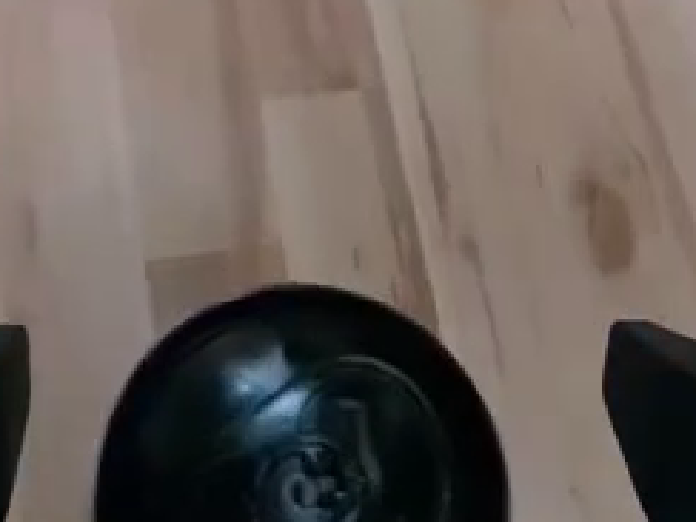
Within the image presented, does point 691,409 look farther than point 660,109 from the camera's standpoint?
No

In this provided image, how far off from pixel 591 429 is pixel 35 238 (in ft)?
0.60

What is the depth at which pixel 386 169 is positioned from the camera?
1.009ft

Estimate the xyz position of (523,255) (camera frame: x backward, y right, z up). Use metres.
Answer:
(-0.310, 0.056, 0.002)

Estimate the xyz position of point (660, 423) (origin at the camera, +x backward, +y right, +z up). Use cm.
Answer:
(-10.0, 3.2, -1.7)

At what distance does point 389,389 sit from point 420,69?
219 mm

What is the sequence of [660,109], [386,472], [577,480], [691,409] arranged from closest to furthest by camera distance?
[691,409] → [386,472] → [577,480] → [660,109]

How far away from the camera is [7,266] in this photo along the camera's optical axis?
10.69 inches

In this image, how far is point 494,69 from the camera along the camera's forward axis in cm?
32.6

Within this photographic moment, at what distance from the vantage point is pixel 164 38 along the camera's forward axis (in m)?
0.30

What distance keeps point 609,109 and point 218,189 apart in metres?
0.14

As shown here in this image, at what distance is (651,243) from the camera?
32.2 cm

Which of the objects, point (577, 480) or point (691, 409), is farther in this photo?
point (577, 480)

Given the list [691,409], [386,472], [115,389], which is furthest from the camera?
[115,389]

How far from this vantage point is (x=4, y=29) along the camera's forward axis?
0.952ft

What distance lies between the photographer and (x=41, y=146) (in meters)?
0.28

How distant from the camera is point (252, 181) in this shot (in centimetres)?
29.6

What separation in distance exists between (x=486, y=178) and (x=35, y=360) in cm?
15.7

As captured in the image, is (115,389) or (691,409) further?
(115,389)

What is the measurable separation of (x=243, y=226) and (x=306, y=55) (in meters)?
0.07

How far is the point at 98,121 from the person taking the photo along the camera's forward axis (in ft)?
0.95

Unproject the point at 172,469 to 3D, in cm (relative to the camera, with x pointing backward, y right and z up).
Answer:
(-11.2, -2.1, -2.5)

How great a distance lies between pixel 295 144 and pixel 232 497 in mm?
203
